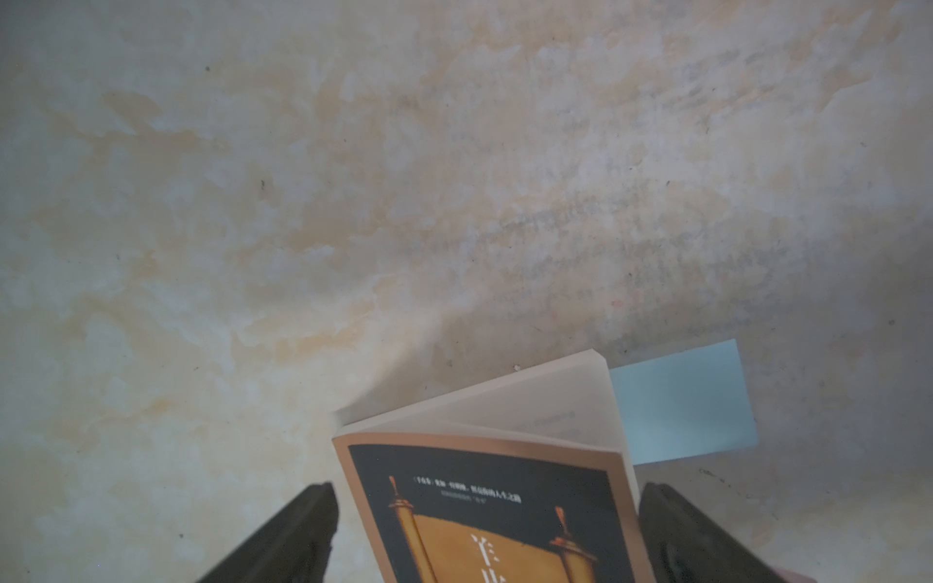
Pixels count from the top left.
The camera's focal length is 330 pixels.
Q1. How far do the arm's fingertips sit from the pale blue-green sticky note at (682, 395)? [cm]
A1. Around 13.6 cm, I'd say.

Q2. How far does the hand have to reach forward to get level with the book at (490, 474)? [cm]
A2. Still 2.3 cm.

